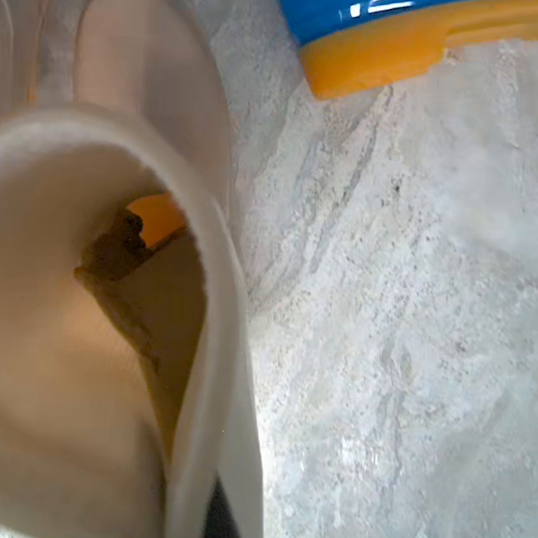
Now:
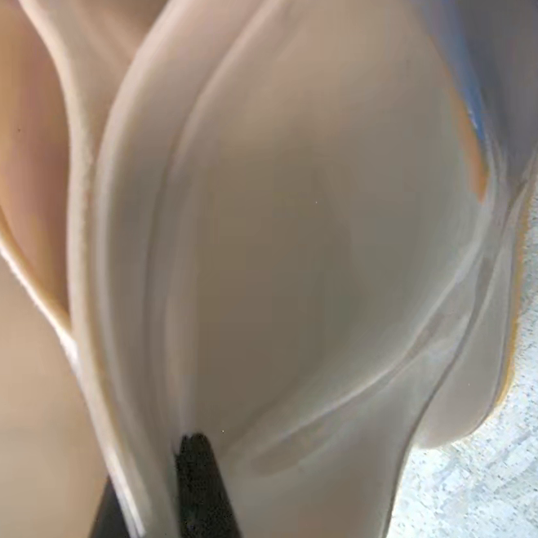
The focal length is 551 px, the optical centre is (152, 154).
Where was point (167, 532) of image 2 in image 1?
moved
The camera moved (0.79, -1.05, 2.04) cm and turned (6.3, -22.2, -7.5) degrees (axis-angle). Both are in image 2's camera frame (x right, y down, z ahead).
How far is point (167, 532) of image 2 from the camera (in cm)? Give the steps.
Same point in image 1: it moved, so can't triangulate
Depth ≈ 7.3 cm
